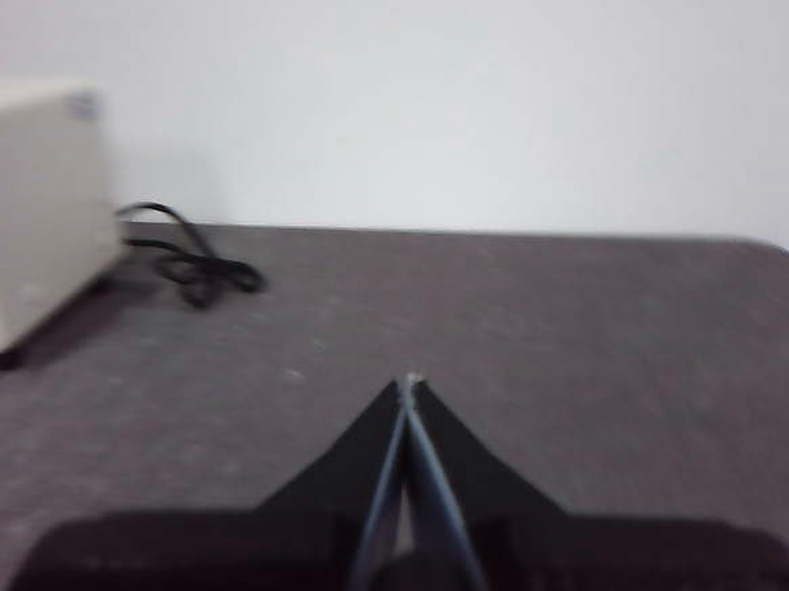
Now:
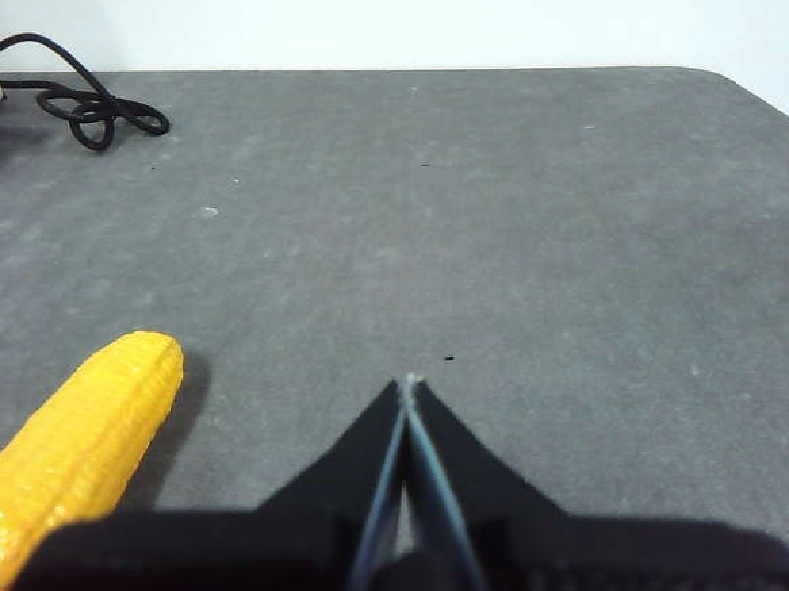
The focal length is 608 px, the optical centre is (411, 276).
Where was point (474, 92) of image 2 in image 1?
[540, 257]
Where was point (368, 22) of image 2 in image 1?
[444, 190]
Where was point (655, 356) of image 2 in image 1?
hidden
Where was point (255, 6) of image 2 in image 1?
[344, 175]
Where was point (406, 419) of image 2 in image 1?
on the gripper
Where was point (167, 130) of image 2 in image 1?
[260, 288]
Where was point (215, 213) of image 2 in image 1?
[298, 377]
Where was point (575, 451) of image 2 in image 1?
out of view
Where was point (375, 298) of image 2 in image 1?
hidden
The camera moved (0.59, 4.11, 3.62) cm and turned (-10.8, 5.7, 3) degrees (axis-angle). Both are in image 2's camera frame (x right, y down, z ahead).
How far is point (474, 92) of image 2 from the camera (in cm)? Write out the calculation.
In image 1: (540, 257)
Lens distortion: small
Without the rotation = (540, 257) rotated by (10.8, -5.7, -3) degrees = (476, 136)
Parallax in y = 136 - 92 = 44 px
Pixels from centre = 136 - 276 = -140 px
Depth = (focal length × move down - pixels from centre × move ahead) / parallax = (608 × 4.11 - (-140) × 3.62) / 44 = (2498.88 - (-506.8)) / 44 = 3005.68 / 44 = 68.3 cm
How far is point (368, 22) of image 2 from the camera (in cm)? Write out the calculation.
In image 1: (444, 190)
Lens distortion: small
Without the rotation = (444, 190) rotated by (10.8, -5.7, -3) degrees = (376, 68)
Parallax in y = 68 - 22 = 46 px
Pixels from centre = 68 - 276 = -208 px
Depth = (focal length × move down - pixels from centre × move ahead) / parallax = (608 × 4.11 - (-208) × 3.62) / 46 = (2498.88 - (-752.96)) / 46 = 3251.84 / 46 = 70.7 cm
